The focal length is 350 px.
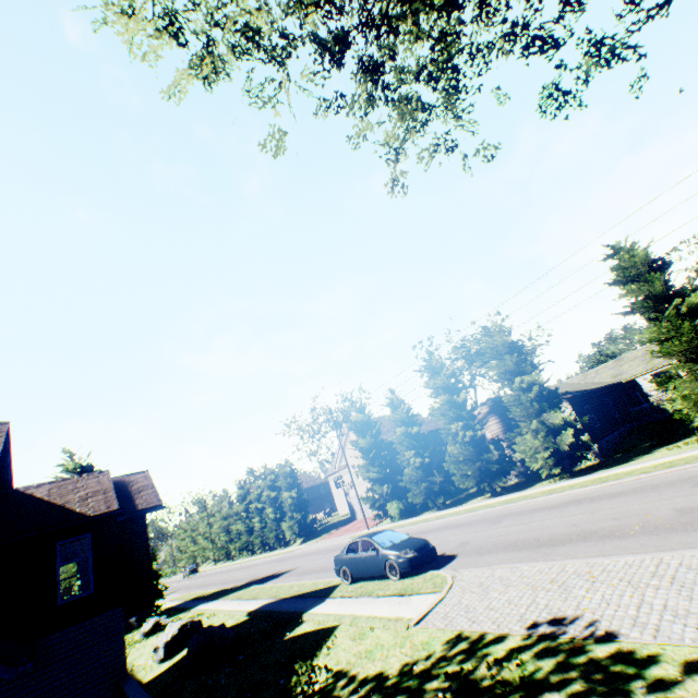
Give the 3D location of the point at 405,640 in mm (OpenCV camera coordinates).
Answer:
(1305, 6779, 8109)

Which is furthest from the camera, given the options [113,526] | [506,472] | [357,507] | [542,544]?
[357,507]

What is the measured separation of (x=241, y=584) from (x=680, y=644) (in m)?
30.7

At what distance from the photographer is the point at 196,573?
212 feet

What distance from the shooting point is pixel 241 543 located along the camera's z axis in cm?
5519

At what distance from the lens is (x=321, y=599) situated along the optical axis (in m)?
14.1

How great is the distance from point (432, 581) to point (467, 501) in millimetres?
18365

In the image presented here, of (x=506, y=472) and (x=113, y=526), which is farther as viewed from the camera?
(x=506, y=472)

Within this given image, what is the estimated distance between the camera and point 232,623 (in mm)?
16500

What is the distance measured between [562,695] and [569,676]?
1.34 ft

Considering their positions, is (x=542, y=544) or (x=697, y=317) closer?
(x=542, y=544)

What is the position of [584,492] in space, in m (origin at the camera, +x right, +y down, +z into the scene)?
(10.91, 6.66, 16.20)

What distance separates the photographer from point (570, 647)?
5742 millimetres

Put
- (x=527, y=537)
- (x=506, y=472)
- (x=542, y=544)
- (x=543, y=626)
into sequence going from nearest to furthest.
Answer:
(x=543, y=626) → (x=542, y=544) → (x=527, y=537) → (x=506, y=472)

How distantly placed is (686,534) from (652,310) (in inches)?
548

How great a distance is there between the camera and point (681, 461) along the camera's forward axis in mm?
14680

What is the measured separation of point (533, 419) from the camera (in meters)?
21.2

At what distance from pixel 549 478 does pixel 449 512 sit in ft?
23.4

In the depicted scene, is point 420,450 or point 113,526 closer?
point 113,526

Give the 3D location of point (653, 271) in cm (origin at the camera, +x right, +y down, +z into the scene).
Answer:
(1594, -408, 1825)

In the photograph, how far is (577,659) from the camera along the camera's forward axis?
5406mm

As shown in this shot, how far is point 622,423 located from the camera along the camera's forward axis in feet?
93.6

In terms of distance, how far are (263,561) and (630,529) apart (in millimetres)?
41274
